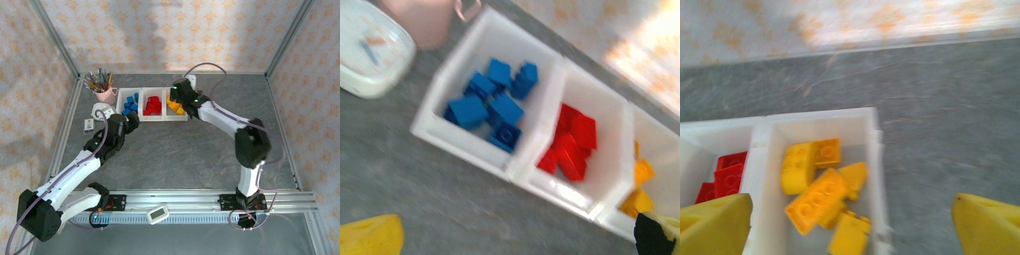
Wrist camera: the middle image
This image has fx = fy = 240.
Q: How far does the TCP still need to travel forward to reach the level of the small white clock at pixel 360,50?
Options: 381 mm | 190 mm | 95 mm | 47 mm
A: 190 mm
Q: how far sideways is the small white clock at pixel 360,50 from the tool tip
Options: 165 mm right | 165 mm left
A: 165 mm left
